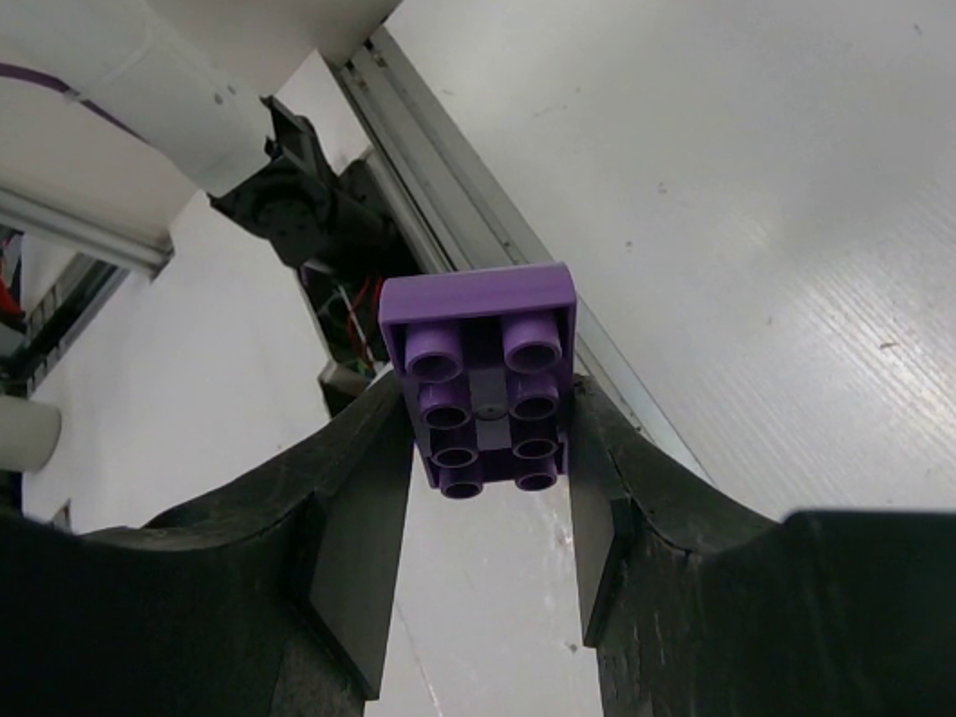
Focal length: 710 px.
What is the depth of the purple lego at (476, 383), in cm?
12.5
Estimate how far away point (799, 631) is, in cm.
3.6
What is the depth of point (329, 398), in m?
0.560
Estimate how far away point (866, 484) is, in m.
0.323
